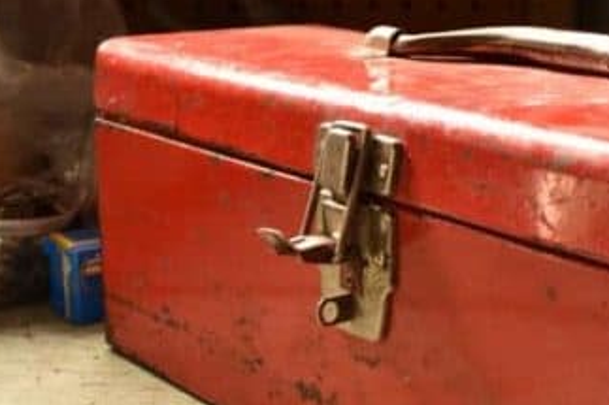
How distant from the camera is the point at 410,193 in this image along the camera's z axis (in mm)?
580

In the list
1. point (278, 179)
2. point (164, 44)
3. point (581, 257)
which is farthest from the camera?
point (164, 44)

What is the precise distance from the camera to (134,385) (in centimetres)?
77

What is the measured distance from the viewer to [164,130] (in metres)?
0.74

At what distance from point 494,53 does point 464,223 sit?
199 mm

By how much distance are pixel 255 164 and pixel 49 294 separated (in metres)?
0.31

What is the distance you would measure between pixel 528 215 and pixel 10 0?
656 millimetres

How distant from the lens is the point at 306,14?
1.08 m

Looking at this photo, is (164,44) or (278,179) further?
(164,44)

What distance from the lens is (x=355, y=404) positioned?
636 millimetres

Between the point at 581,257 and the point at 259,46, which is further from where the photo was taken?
the point at 259,46

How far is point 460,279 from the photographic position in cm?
56

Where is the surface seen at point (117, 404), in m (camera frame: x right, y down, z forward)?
(-0.12, 0.13, 0.74)

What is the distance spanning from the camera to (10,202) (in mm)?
936

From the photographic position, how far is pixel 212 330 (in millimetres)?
729

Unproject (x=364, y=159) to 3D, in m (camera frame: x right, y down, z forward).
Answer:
(0.03, -0.02, 0.59)

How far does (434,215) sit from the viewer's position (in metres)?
0.57

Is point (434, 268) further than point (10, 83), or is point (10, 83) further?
point (10, 83)

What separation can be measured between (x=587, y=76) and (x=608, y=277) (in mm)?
202

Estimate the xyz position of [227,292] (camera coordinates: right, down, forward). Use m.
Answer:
(-0.05, 0.05, 0.71)

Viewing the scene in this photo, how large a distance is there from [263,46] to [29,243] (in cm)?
25

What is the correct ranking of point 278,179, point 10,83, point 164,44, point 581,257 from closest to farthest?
point 581,257, point 278,179, point 164,44, point 10,83

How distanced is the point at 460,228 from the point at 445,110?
57 mm
